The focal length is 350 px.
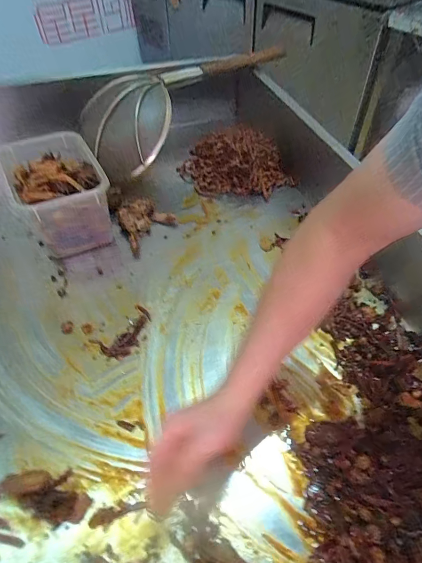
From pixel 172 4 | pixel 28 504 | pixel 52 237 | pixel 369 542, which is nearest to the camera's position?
pixel 369 542

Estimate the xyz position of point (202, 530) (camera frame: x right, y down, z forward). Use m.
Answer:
(-0.011, 0.303, 0.388)

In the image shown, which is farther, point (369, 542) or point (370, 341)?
point (370, 341)

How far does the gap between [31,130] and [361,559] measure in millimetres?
993

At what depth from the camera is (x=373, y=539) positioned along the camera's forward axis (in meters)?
0.34

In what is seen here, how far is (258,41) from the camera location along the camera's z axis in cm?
128.8

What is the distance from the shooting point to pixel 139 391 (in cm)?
51.6

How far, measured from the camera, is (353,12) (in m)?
1.15

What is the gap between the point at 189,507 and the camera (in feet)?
1.34

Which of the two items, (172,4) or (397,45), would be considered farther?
(172,4)

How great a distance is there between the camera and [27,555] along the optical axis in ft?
1.23

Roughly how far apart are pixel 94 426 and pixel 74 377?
0.09 meters

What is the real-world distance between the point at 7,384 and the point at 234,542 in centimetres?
39.1

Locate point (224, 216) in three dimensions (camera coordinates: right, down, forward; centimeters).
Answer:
(3.2, -12.6, 76.1)

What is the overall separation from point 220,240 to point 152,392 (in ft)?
1.11

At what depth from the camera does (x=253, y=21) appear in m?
1.23

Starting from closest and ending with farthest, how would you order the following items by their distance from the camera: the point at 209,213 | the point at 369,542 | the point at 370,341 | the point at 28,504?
1. the point at 369,542
2. the point at 28,504
3. the point at 370,341
4. the point at 209,213

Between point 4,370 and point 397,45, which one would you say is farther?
point 397,45

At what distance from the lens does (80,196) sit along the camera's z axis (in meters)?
0.61

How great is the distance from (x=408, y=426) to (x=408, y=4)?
1273mm

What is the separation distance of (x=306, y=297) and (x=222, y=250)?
354 millimetres

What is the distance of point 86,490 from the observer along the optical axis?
0.42 metres

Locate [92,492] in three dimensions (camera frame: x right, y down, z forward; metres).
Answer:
(-0.149, 0.267, 0.421)
